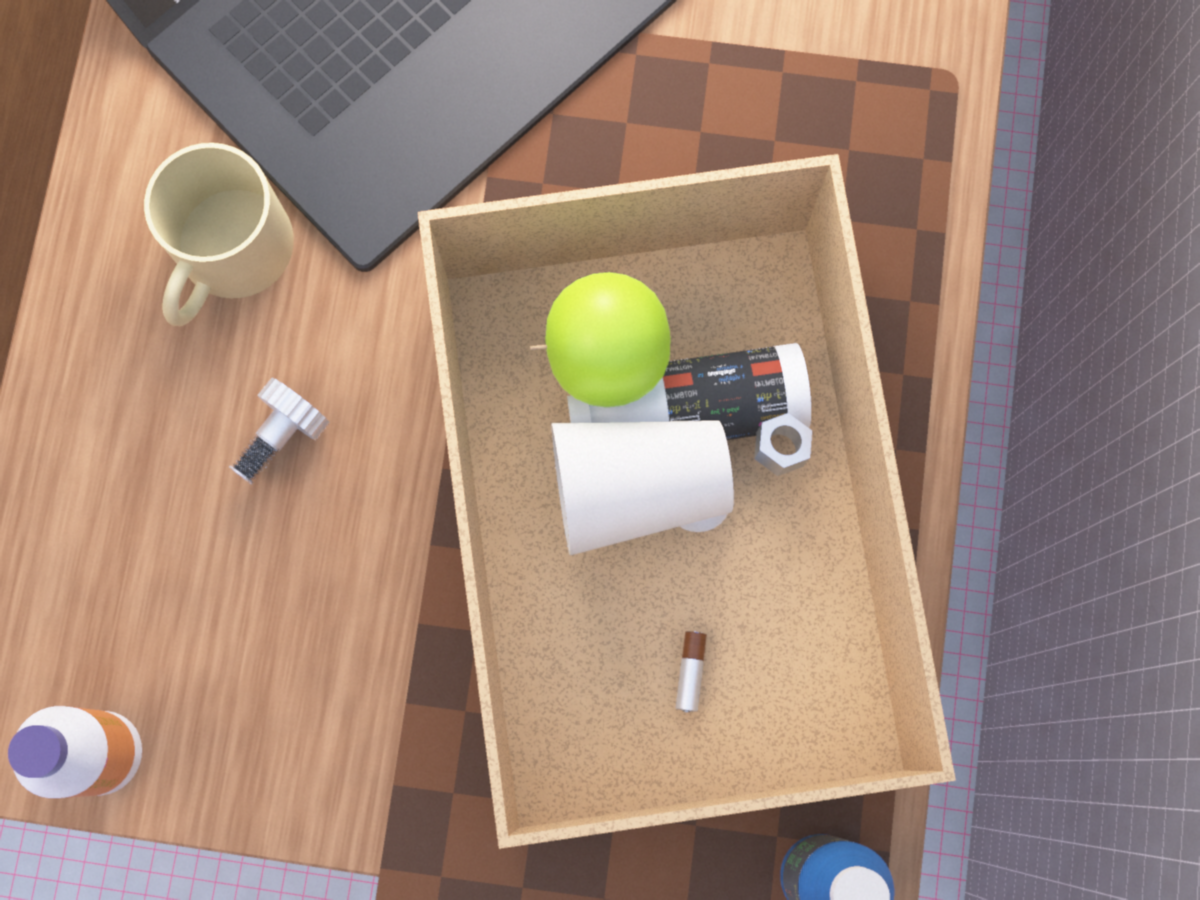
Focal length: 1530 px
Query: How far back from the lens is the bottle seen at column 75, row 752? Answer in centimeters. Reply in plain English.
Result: Roughly 89.2 centimetres from the viewpoint.
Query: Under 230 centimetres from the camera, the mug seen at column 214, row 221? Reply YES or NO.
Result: YES
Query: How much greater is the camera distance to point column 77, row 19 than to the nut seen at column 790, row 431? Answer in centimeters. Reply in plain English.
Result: Point column 77, row 19 is 44.6 centimetres farther back.
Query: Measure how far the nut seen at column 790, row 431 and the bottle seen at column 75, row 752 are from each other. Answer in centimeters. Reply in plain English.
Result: I'd say 47.3 centimetres.
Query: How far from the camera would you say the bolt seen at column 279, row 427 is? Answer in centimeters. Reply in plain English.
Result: It's 99.7 centimetres away.
